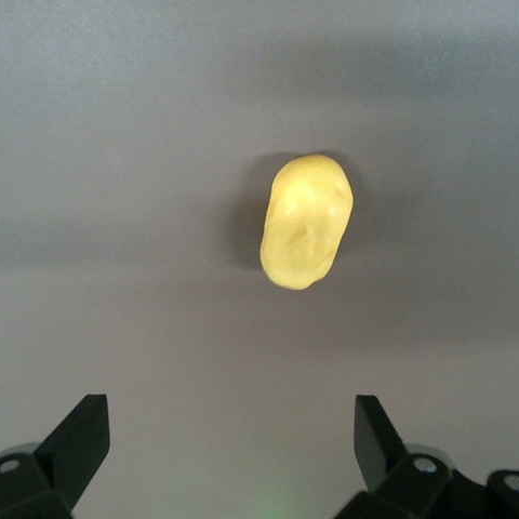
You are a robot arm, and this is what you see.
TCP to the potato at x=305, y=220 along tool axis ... 11 cm
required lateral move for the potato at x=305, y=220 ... right
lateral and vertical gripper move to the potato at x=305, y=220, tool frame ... 4 cm to the right, 8 cm up
